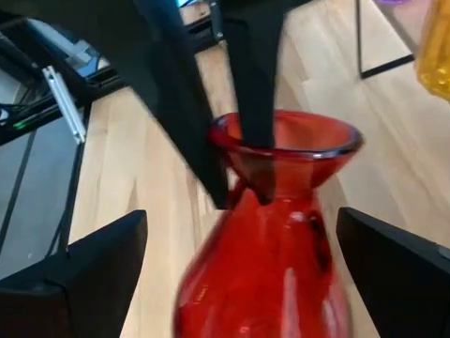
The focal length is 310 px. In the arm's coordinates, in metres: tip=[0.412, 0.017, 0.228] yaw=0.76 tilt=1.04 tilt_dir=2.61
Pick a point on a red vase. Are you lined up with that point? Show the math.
Red vase: pixel (261, 289)
Where the gripper would land if lowered straight down: (243, 222)
Error right in the picture ~ 0.005 m
Error up in the picture ~ -0.024 m
Picture right, in the arm's axes = (cos(yaw), sin(yaw)) = (cos(0.76), sin(0.76)) = (0.725, 0.689)
Picture up, in the arm's axes = (-sin(yaw), cos(yaw)) = (-0.689, 0.725)
Move = error right * picture right + error up * picture up = 0.005 * (0.725, 0.689) + (-0.024) * (-0.689, 0.725) = (0.020, -0.014) m
Target = tip + move = (0.412, 0.017) + (0.020, -0.014) = (0.432, 0.003) m
Length of the move = sqrt(0.020**2 + (-0.014)**2) = 0.024 m
Lined up (within 0.02 m)? 0.024 >= 0.02, so no
